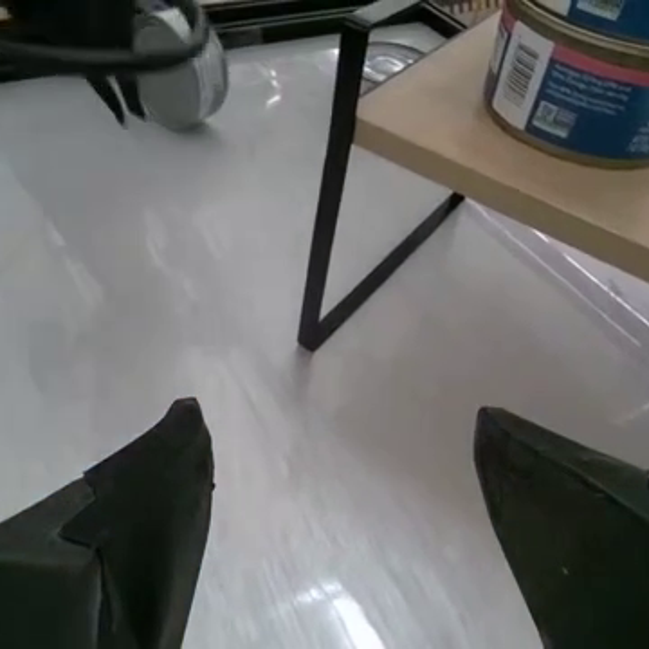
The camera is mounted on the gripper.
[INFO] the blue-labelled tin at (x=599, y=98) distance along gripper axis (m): 0.12
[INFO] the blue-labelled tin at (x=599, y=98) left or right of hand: right
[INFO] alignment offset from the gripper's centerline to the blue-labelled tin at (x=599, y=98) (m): right: 0.09 / up: 0.06
